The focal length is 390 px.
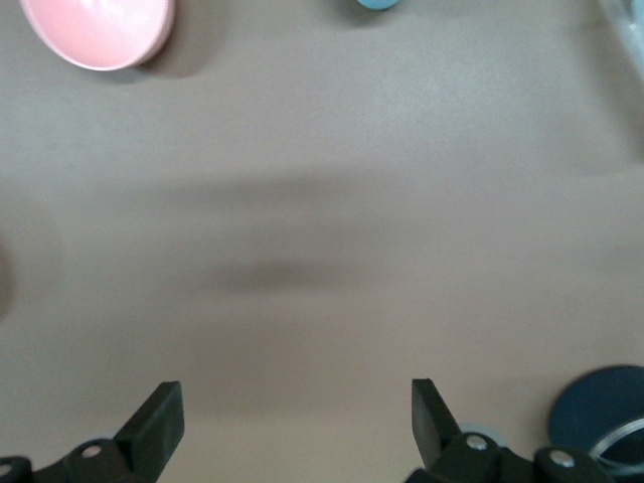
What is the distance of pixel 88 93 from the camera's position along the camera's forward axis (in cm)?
41.8

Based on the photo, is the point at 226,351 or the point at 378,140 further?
the point at 226,351

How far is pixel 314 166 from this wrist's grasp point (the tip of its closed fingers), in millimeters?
288

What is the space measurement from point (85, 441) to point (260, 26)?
587 millimetres

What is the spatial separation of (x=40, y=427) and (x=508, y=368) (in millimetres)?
636

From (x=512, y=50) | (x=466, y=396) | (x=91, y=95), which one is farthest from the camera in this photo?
(x=466, y=396)

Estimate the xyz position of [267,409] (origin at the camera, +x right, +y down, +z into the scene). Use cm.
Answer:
(-7.5, 21.6, 50.4)

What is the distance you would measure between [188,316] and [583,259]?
456mm

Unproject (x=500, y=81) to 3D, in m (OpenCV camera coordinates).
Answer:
(0.171, -0.158, 0.376)

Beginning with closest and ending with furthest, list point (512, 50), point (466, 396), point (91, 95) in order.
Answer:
point (512, 50)
point (91, 95)
point (466, 396)

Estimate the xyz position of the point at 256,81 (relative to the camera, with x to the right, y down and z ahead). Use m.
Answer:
(-0.070, -0.166, 0.398)

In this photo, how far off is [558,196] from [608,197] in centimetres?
4.8

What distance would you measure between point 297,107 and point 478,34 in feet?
0.61

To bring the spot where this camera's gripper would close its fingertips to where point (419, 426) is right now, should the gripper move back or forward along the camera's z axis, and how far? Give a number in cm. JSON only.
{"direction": "back", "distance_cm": 2.7}

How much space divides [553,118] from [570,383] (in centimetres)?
30.4

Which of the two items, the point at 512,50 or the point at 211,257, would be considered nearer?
the point at 512,50

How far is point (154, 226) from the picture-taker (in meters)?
0.45

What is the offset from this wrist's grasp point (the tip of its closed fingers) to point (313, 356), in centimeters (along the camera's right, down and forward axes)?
(-0.3, 8.0, 31.4)

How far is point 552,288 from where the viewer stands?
426 millimetres

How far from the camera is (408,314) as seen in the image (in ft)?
1.48

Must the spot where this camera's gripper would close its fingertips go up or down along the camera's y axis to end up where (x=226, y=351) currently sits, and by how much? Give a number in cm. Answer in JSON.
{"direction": "down", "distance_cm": 7.6}

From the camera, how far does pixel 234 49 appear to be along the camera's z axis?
39.1cm

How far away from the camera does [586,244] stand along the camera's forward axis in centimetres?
41.0

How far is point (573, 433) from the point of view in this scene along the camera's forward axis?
0.41 metres

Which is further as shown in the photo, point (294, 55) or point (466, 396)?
point (466, 396)

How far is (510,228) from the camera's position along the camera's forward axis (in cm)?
41.4

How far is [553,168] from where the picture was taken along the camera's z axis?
0.39 metres
